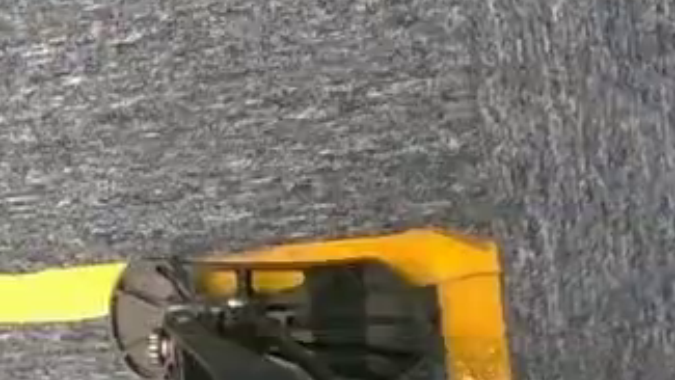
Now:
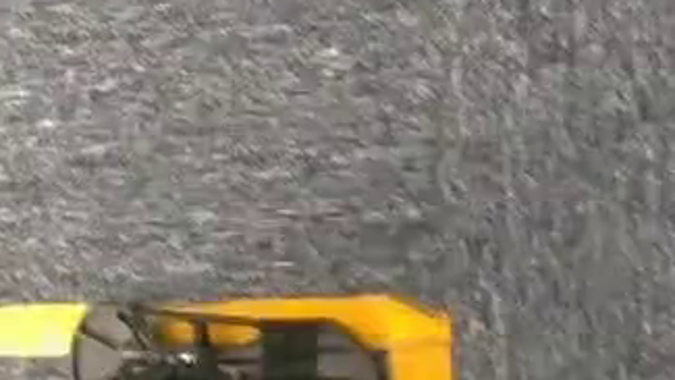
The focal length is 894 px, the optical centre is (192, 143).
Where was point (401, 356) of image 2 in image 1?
[450, 290]
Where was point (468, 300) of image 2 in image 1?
[515, 228]
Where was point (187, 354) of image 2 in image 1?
[233, 302]
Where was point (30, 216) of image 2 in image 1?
[61, 177]
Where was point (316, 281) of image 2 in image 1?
[359, 220]
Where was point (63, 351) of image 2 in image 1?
[102, 313]
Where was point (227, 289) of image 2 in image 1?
[268, 236]
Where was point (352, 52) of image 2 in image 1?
out of view
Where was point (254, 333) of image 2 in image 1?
[298, 277]
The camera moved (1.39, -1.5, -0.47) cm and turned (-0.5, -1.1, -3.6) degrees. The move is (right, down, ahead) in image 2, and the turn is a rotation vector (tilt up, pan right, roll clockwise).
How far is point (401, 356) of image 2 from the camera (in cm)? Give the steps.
In image 1: (450, 290)
Lens distortion: small
With the camera's turn undone = (450, 290) rotated by (0.5, 1.1, 3.6) degrees = (459, 299)
Disparity in x = 459 - 401 = 58 px
Pixels from centre = 459 - 192 = 267 px
Depth = (focal length * move right - pixels from centre * move ahead) / disparity = (894 * 1.39 - 267 * (-0.47)) / 58 = (1242.66 - (-125.49)) / 58 = 1368.15 / 58 = 23.6 cm
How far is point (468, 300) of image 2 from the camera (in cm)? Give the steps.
In image 1: (515, 228)
Lens distortion: small
With the camera's turn undone = (515, 228) rotated by (0.5, 1.1, 3.6) degrees = (528, 241)
Disparity in x = 528 - 468 = 60 px
Pixels from centre = 528 - 192 = 336 px
Depth = (focal length * move right - pixels from centre * move ahead) / disparity = (894 * 1.39 - 336 * (-0.47)) / 60 = (1242.66 - (-157.92)) / 60 = 1400.58 / 60 = 23.3 cm
